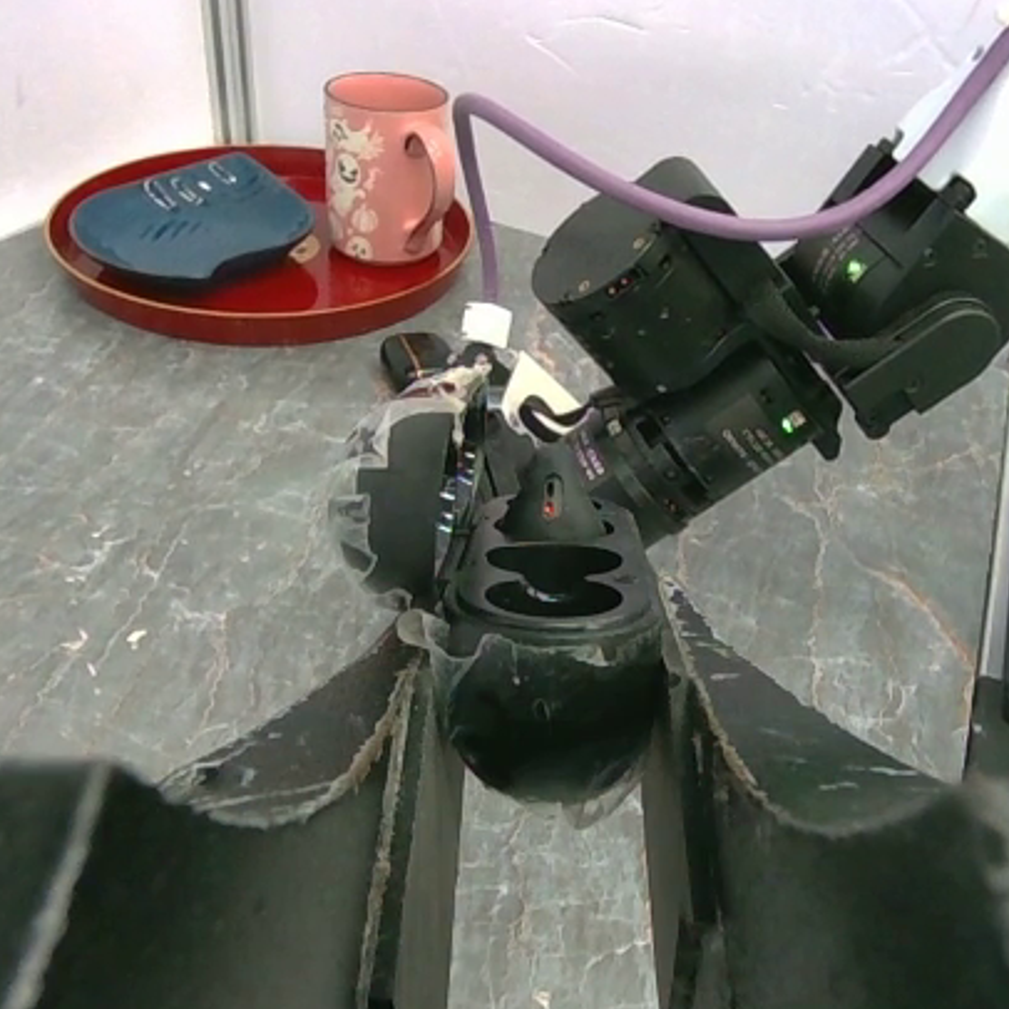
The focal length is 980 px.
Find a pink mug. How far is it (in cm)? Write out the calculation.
Position in the image: (391, 155)
Edge pixels: (391, 75), (391, 262)
Size in the image = 262 - 75 = 187 px
Physical size ~ 13.6 cm
Distance from the camera = focal length * physical size / size in the image = 980 * 13.6 / 187 = 71.3 cm
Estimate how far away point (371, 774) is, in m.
0.08
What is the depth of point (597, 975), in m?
0.33
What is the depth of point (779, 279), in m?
0.32
